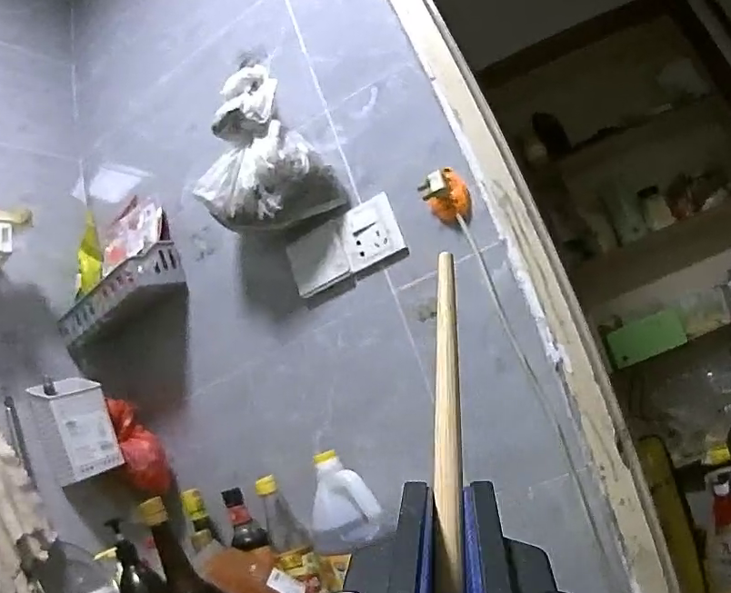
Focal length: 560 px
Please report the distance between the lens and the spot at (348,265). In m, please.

It's roughly 0.770 m from the lens.

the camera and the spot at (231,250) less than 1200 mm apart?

Yep.

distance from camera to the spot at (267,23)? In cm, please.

The camera is 88.8 cm from the spot at (267,23).

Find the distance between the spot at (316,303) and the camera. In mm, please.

799 mm from the camera.

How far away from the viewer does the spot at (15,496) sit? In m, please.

Somewhere near 0.671 m.

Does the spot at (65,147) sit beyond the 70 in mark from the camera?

Nope.

